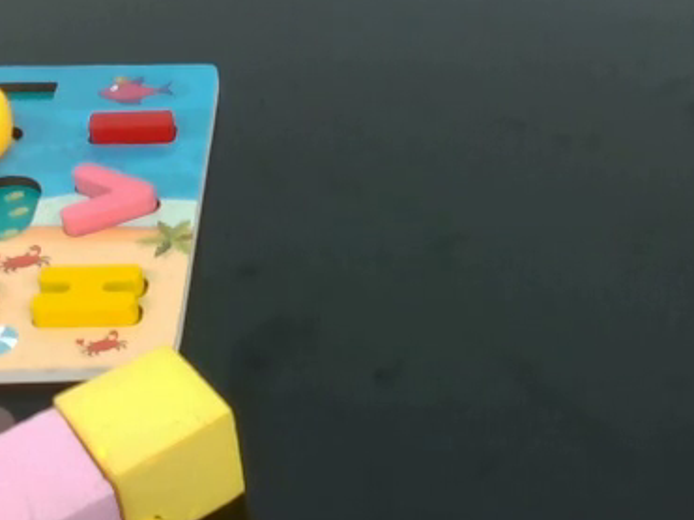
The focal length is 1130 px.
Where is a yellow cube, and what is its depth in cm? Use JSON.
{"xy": [152, 449], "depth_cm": 28.1}
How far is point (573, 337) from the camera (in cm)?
35.0
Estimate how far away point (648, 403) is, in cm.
33.0
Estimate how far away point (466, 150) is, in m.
0.422
